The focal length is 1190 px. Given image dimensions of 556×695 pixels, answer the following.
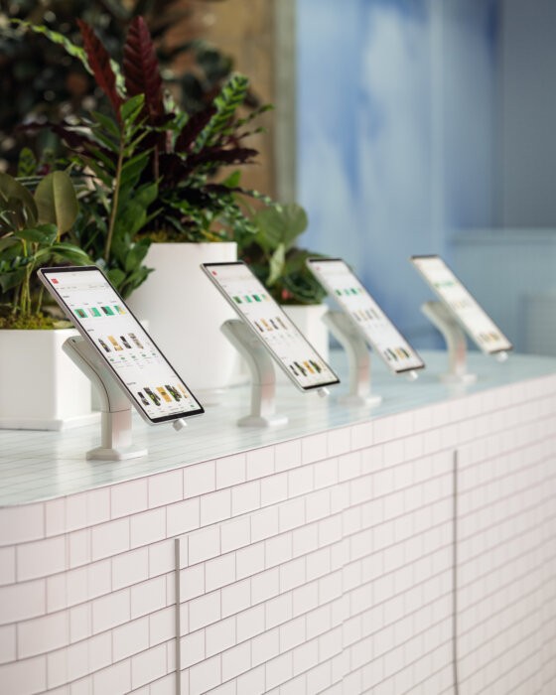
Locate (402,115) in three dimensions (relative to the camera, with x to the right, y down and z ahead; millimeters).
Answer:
(779, -1449, 7430)

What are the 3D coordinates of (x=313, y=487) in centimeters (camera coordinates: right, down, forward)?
(6, 25, 210)

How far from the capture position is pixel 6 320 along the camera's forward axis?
7.64 ft

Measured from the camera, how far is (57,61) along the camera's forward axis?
532 cm

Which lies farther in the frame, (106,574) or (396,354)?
(396,354)

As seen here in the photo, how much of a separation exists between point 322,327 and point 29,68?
2773mm

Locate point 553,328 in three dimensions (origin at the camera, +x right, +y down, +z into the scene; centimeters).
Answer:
(180, -13, 776)

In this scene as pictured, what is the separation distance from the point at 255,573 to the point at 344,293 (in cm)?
82

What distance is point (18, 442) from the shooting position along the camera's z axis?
6.95ft

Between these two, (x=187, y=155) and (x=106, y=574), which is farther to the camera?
(x=187, y=155)

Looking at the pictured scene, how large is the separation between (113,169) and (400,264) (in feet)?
16.7

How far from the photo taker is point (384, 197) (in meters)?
7.29

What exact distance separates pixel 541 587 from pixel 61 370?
144 centimetres

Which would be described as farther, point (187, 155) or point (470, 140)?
point (470, 140)

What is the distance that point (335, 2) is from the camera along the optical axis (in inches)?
264

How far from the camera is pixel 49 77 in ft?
17.5

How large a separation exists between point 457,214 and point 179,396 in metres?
6.55

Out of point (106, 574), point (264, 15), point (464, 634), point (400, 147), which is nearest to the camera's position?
point (106, 574)

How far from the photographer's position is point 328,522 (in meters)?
2.13

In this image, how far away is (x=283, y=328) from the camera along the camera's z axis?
2299 millimetres

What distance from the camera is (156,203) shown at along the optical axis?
106 inches

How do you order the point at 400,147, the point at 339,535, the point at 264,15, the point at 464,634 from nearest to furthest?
the point at 339,535
the point at 464,634
the point at 264,15
the point at 400,147

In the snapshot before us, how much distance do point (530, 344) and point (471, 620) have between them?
5.42 meters
